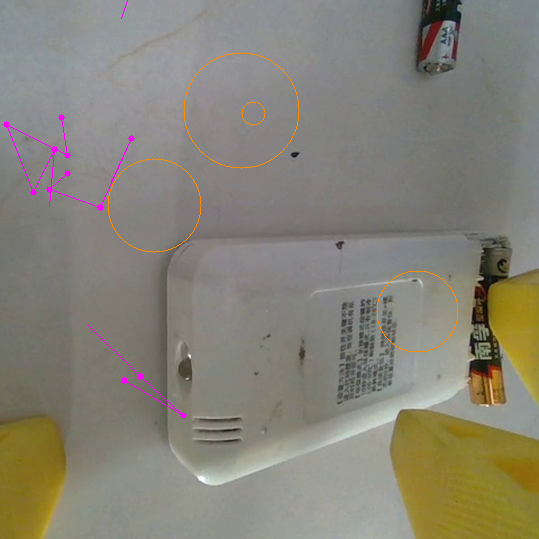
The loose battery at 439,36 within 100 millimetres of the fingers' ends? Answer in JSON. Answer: {"value": false}
